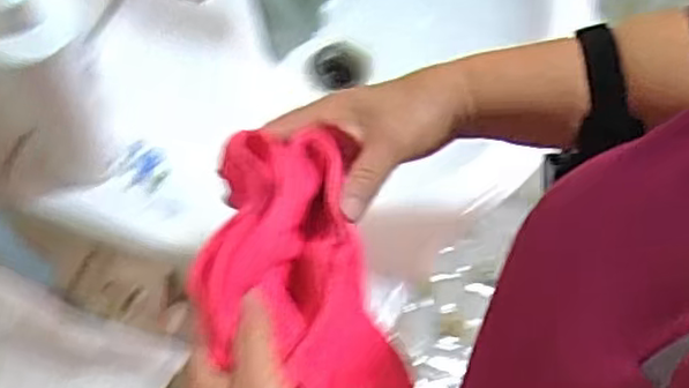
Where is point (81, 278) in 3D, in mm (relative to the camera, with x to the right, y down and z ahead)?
(-288, 93, 838)

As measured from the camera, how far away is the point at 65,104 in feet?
1.935

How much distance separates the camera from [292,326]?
43.0 cm

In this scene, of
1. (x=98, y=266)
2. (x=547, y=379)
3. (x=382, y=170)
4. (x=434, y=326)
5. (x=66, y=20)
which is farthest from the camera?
(x=434, y=326)

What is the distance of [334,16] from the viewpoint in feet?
2.943

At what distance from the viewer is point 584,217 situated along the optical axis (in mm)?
310

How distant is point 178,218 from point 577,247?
0.415 meters

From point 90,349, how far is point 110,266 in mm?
508

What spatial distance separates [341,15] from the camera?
0.895 m

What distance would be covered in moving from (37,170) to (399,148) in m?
0.326

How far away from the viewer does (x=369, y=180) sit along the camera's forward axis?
17.35 inches

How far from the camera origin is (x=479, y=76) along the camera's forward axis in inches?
18.53

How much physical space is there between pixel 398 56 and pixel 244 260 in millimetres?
562

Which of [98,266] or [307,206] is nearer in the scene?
[307,206]

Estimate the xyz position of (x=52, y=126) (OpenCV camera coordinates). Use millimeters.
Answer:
(-229, -53, 598)

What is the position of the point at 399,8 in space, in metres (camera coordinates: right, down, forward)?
(0.063, -0.213, 0.896)

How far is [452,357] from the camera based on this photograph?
4.623 feet

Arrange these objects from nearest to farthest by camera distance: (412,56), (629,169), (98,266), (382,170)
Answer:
(629,169) < (382,170) < (98,266) < (412,56)

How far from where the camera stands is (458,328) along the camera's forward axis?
4.634ft

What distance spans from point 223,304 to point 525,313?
0.187 meters

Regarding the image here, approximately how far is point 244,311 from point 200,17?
1.252 feet

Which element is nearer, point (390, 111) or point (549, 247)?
point (549, 247)

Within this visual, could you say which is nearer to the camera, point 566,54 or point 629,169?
point 629,169
